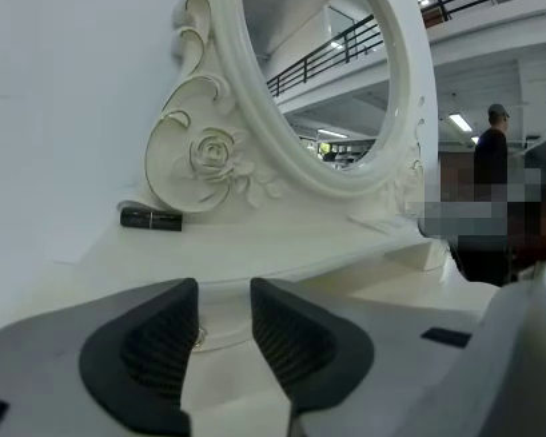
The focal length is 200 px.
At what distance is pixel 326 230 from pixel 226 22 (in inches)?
13.75

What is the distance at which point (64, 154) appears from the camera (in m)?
0.16

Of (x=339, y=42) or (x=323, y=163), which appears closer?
(x=323, y=163)

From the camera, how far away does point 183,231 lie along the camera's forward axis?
0.737ft

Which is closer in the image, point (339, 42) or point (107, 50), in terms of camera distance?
point (107, 50)

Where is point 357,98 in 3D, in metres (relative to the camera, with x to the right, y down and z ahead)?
(1.807, -2.302, 3.593)

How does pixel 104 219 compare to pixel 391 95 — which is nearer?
pixel 104 219

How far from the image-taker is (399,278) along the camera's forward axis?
0.38 meters

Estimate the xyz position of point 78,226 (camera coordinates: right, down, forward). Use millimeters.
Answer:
(-255, 24, 193)

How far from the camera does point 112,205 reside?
205 mm

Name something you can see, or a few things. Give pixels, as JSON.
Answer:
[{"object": "little drawer", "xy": [224, 304]}]

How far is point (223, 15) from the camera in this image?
175 millimetres

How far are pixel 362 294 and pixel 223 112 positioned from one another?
0.34 m

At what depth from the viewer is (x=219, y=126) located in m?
0.23

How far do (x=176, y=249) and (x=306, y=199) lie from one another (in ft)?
0.71

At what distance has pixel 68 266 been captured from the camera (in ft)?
0.64

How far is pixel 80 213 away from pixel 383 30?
78.6 cm

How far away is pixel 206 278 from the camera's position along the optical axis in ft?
0.47
